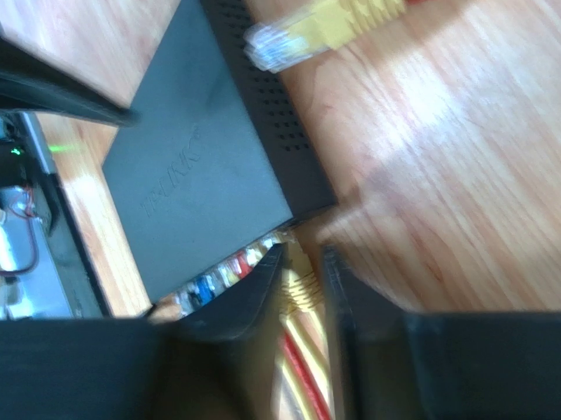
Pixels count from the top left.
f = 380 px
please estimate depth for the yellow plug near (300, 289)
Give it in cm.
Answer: approx. 15.3 centimeters
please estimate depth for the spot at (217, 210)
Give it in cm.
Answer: approx. 16.3 centimeters
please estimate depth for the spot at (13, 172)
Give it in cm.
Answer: approx. 50.3 centimeters
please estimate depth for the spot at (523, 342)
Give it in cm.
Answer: approx. 3.1 centimeters
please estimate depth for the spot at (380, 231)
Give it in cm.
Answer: approx. 13.3 centimeters
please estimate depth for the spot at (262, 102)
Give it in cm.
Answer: approx. 14.3 centimeters
